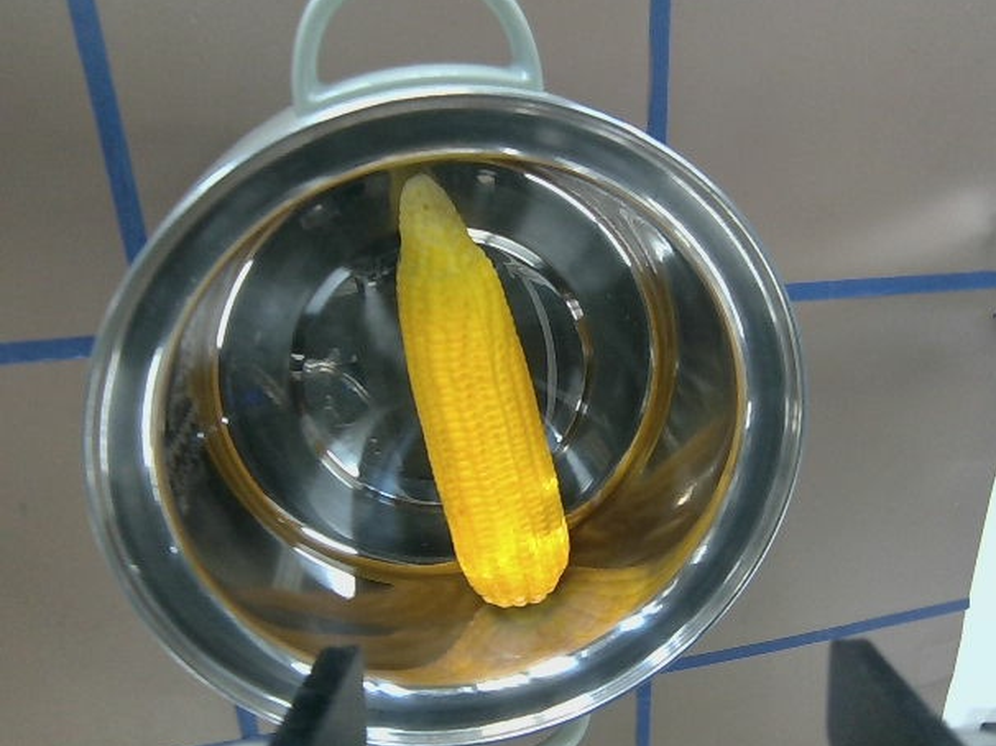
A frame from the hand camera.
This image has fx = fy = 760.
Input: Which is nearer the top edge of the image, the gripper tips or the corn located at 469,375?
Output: The corn located at 469,375.
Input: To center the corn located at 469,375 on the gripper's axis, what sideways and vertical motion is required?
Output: 3.5 cm left and 4.9 cm up.
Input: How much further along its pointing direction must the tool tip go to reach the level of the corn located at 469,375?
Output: 13.0 cm.
